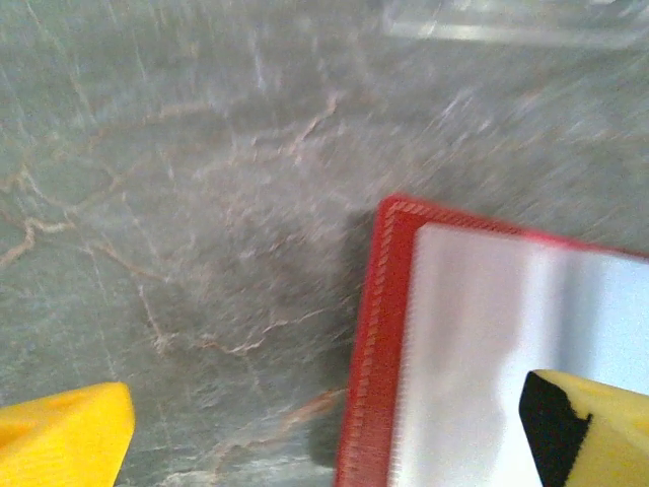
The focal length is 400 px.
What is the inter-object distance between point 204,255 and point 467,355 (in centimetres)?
9.2

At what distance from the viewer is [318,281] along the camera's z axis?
0.449 feet

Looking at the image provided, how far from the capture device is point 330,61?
0.453 feet

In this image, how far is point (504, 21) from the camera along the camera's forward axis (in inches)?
5.81

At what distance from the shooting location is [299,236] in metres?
0.136

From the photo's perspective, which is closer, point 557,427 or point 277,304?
point 557,427

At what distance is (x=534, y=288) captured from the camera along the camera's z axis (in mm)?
136

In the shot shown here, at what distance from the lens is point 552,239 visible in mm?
146

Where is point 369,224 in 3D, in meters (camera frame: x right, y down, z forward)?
(0.018, -0.007, 0.140)

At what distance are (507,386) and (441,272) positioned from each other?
0.046 meters

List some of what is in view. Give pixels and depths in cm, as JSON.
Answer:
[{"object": "pale credit card", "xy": [477, 346], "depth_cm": 12.9}, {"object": "card holder", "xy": [374, 336], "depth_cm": 11.8}]

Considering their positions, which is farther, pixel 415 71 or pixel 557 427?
pixel 415 71

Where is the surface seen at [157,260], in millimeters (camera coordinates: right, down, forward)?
(-53, 5, 130)

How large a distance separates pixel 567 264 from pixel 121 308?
15.3 cm

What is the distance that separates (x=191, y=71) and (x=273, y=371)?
104 mm

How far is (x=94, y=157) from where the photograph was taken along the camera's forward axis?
127 mm

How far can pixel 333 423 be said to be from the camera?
137 millimetres
